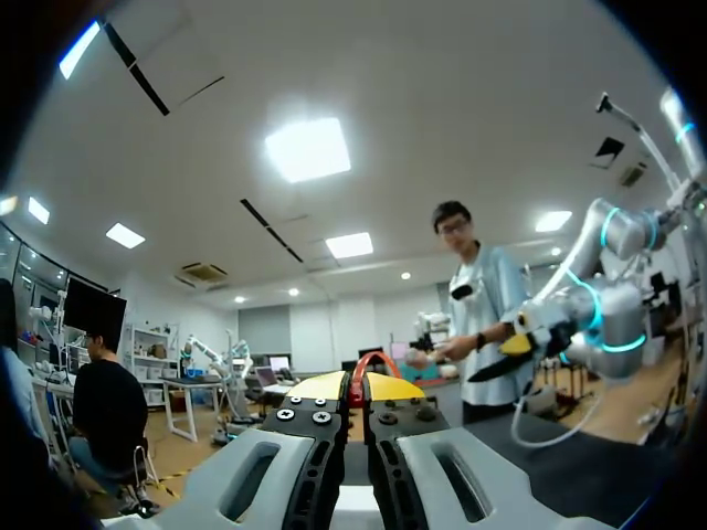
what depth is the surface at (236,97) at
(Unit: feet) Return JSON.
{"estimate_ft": 3.6}
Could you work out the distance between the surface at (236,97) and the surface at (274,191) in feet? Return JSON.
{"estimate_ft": 3.6}
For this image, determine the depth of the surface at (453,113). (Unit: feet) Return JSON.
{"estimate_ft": 4.7}
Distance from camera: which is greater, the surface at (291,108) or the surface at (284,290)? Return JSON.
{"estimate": "surface at (284,290)"}
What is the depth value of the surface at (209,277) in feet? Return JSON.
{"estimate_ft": 12.2}
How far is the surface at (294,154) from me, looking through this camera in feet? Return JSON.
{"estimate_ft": 5.4}
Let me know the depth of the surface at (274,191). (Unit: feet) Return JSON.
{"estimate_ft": 7.0}
